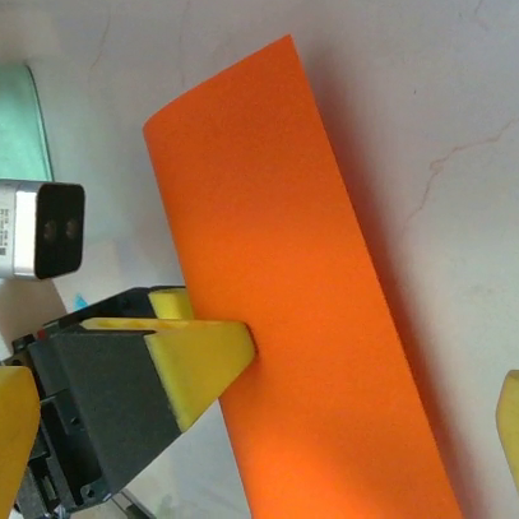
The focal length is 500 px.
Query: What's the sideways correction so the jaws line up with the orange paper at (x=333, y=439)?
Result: The lateral shift required before the jaws line up with the orange paper is 0.9 inches right.
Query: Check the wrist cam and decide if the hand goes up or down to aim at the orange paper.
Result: To be aimed dead at the orange paper, I should move in my camera view down.
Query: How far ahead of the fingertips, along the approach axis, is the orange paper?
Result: The axial distance from the jaws to the orange paper is 2.1 inches.
